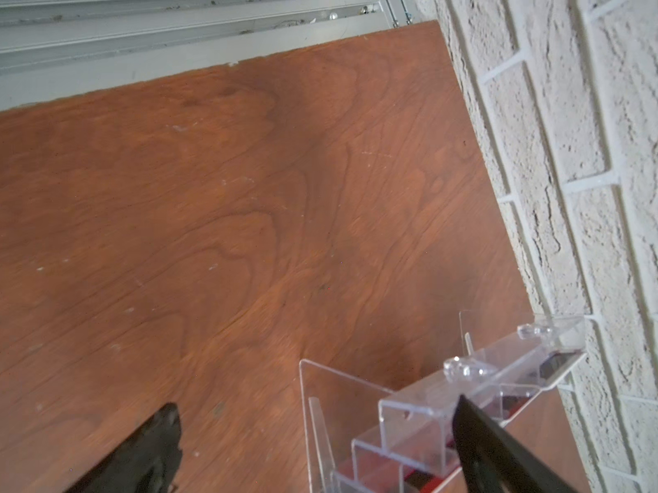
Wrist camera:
distance from camera to the point at [457, 159] = 33 cm
lens-to-point at [78, 456] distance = 11 cm
the point at [291, 473] camera depth = 17 cm
the point at [390, 167] range from camera = 26 cm
